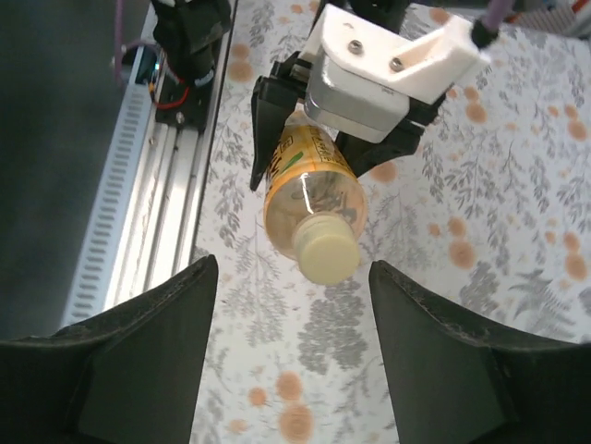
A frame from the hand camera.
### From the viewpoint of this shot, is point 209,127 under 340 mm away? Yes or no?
no

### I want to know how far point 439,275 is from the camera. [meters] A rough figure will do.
around 0.51 m

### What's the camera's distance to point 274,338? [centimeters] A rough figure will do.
around 45 cm

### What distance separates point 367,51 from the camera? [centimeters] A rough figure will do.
around 15 cm

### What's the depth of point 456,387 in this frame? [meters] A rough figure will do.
around 0.07 m

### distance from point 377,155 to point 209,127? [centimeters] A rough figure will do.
around 35 cm

